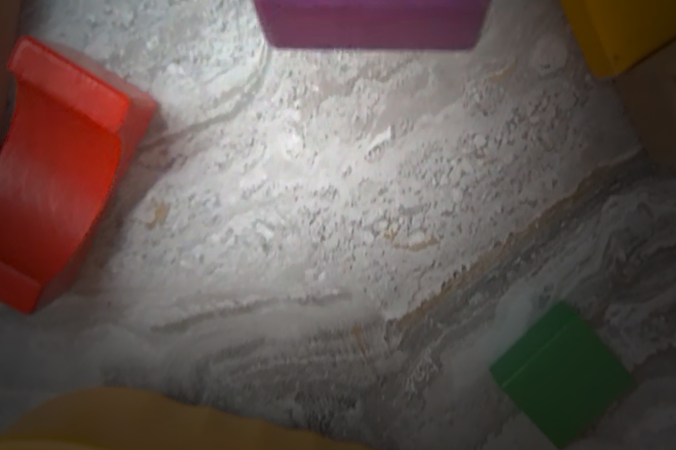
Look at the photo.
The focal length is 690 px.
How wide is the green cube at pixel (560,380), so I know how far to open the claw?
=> 1.3 in
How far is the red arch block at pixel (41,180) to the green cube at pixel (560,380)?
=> 5.9 in
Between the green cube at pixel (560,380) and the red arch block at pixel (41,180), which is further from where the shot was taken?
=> The green cube
